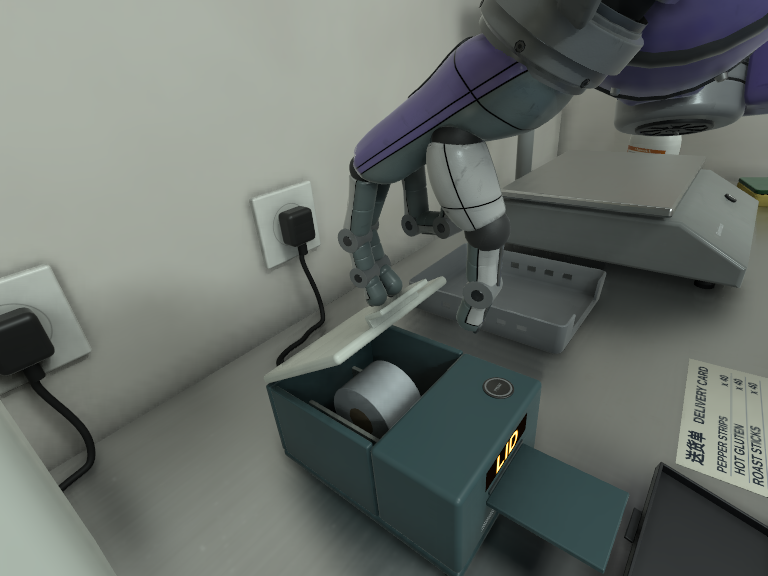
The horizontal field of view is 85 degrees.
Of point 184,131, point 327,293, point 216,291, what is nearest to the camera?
point 184,131

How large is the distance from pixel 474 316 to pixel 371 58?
443 millimetres

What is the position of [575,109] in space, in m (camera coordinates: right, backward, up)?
(0.491, -1.076, 0.458)

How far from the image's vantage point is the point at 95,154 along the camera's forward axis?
337mm

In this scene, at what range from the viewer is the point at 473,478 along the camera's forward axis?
0.237 metres

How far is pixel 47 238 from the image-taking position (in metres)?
0.326

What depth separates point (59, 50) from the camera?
304 mm

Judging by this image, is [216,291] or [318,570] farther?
[216,291]

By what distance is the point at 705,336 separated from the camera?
0.454 meters

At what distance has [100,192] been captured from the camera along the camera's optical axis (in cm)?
34.6

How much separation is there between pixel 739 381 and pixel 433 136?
1.311 feet

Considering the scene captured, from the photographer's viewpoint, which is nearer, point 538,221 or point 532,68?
point 532,68

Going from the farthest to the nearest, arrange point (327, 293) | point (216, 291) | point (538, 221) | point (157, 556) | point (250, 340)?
1. point (538, 221)
2. point (327, 293)
3. point (250, 340)
4. point (216, 291)
5. point (157, 556)

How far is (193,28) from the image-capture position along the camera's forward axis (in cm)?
37.0

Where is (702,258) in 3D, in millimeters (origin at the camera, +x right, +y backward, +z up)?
(394, -519, 36)

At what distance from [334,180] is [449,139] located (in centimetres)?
37.7

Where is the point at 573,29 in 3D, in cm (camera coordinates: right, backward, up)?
(6.4, -14.2, 8.8)

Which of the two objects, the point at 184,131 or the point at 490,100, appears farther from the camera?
the point at 184,131

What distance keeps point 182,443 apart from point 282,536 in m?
0.143

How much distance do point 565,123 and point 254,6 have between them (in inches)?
36.86

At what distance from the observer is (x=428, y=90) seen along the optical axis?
0.184 metres

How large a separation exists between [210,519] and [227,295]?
22.6 cm

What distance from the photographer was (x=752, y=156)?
0.898 meters
